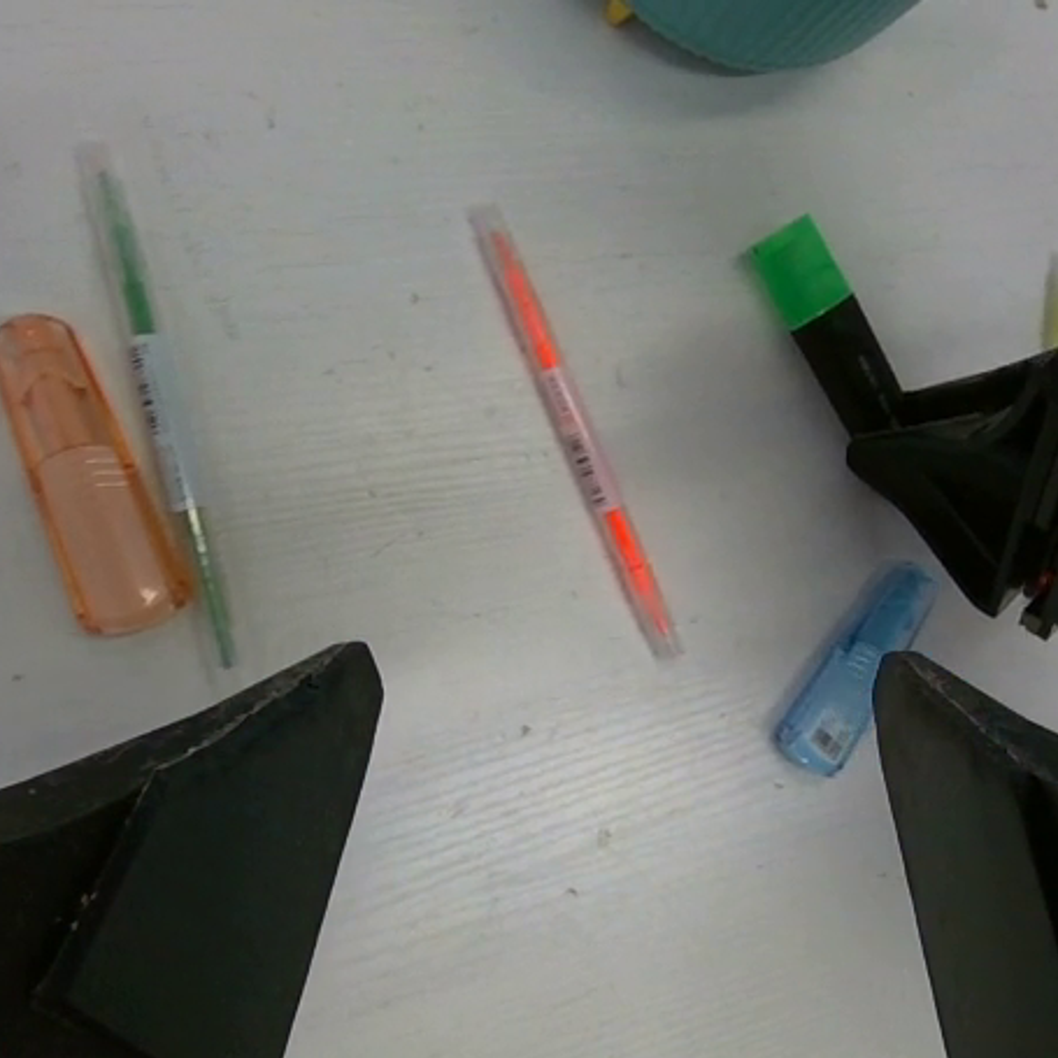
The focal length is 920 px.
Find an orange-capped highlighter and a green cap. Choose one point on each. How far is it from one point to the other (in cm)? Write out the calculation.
Orange-capped highlighter: at (126, 580), depth ≈ 23.9 cm
Green cap: at (798, 268), depth ≈ 31.4 cm
Difference across the image ≈ 21.7 cm
Depth difference = 31.4 − 23.9 = 7.5 cm
Total distance = √(difference across the image² + depth difference²) = √(21.7² + 7.5²) = 23.0 cm
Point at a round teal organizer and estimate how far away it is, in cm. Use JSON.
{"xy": [752, 45], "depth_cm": 28.5}
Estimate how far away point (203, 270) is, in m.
0.257
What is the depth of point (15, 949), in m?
0.067
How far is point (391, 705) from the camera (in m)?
0.275
